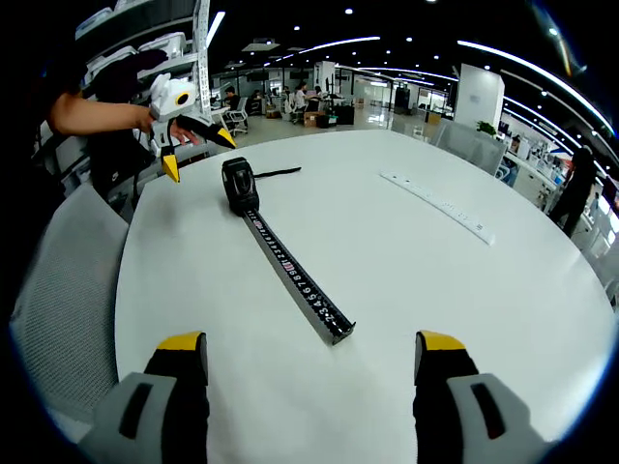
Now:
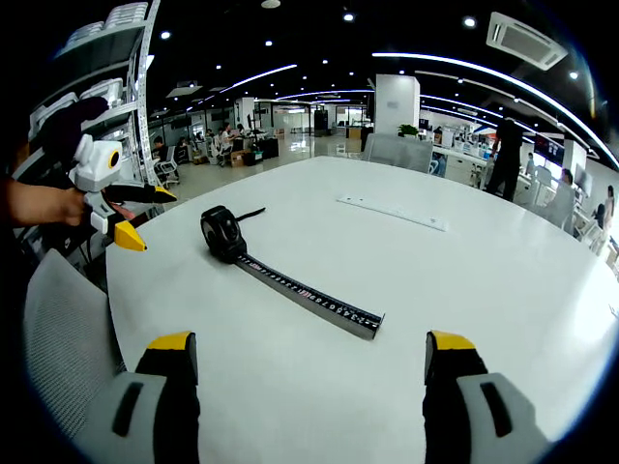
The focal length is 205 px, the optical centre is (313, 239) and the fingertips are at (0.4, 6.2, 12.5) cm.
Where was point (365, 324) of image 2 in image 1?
[330, 325]
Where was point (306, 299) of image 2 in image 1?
[285, 272]
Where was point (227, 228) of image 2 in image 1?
[239, 180]
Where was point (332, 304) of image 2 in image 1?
[308, 286]
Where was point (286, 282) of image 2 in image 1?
[277, 248]
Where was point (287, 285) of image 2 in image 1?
[276, 252]
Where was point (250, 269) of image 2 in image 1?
[253, 226]
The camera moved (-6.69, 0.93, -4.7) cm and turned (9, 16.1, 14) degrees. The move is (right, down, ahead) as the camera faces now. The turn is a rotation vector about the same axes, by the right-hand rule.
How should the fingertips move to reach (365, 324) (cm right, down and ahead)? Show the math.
In image 1: (330, 325)
Lens distortion: small
Without the rotation = (330, 325) rotated by (-9, -16.1, -14) degrees = (298, 366)
Shift in x = 298 − 365 = -67 px
Pixels from centre = 298 − 313 = -15 px
Depth = (focal length × move right − pixels from centre × move ahead) ÷ shift = (205 × (-6.69) − (-15) × (-4.7)) ÷ (-67) = (-1371.45 − 70.5) ÷ (-67) = -1441.95 ÷ (-67) = 21.5 cm
Right of the camera ≈ 5.9 cm
Down from the camera ≈ 9.8 cm
Offset = (right, down, depth) − fingertips = (5.9, 9.8, 21.5) − (0.4, 6.2, 12.5) = (5.5, 3.6, 9.0) cm
Between the fingers? no
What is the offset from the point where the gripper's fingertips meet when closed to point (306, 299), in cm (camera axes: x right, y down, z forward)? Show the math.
In image 1: (285, 272)
Lens distortion: small
Without the rotation = (285, 272) rotated by (-9, -16.1, -14) degrees = (235, 324)
Shift in x = 235 − 306 = -71 px
Pixels from centre = 235 − 313 = -78 px
Depth = (focal length × move right − pixels from centre × move ahead) ÷ shift = (205 × (-6.69) − (-78) × (-4.7)) ÷ (-71) = (-1371.45 − 366.6) ÷ (-71) = -1738.05 ÷ (-71) = 24.5 cm
Right of the camera ≈ -0.9 cm
Down from the camera ≈ 7.4 cm
Offset = (right, down, depth) − fingertips = (-0.9, 7.4, 24.5) − (0.4, 6.2, 12.5) = (-1.3, 1.2, 12.0) cm
Between the fingers? no
